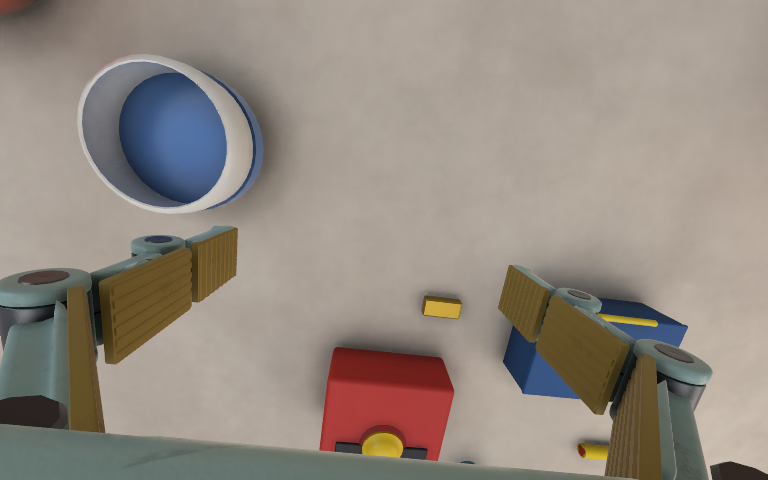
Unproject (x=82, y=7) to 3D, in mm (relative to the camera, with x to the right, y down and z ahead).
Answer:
(-316, -243, 314)

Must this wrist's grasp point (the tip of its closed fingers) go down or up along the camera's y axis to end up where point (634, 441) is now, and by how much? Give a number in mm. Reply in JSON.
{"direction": "down", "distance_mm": 27}

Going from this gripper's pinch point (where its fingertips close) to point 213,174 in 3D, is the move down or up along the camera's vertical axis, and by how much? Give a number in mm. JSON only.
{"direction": "up", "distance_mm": 87}

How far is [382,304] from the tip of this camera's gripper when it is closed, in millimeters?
227

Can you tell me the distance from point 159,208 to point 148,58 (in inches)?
4.84

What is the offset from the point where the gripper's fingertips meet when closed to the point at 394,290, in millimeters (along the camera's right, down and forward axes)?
(21, 50, 212)

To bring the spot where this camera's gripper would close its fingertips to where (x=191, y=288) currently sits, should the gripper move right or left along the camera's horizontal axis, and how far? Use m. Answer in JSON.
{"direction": "left", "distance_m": 0.093}

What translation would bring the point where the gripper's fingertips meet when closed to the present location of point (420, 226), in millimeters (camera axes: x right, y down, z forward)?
(54, -37, 191)

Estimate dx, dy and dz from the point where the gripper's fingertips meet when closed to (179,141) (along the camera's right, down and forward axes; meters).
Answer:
(-0.197, -0.118, 0.100)

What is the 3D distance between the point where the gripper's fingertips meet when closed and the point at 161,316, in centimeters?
11.4

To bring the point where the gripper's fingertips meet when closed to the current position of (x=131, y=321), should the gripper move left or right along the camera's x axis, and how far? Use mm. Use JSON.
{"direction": "left", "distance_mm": 87}

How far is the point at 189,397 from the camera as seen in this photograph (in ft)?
1.442

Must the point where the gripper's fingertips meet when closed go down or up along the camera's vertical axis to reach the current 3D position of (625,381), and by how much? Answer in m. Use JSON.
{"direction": "down", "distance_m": 0.035}

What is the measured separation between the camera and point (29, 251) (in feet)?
1.233

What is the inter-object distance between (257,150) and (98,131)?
0.135 m

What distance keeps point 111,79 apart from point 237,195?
0.446 ft

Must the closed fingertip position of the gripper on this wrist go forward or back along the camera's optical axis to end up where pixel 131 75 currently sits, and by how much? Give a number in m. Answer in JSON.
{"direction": "forward", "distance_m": 0.072}

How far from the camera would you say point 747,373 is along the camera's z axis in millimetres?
473

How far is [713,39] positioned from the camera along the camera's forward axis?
1.144 feet

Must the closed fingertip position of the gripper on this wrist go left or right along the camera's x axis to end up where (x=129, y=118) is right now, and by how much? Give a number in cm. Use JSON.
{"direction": "left", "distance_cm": 24.1}
